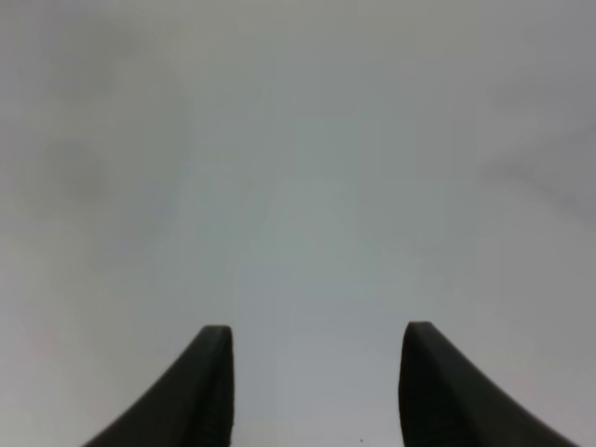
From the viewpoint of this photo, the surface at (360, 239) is 25.5 cm away.
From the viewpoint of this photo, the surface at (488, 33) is 25.1 cm away.
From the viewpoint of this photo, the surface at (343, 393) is 25.3 cm away.
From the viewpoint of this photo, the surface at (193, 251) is 26.3 cm away.
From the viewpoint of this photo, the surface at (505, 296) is 24.8 cm away.
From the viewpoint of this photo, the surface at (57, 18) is 27.2 cm away.
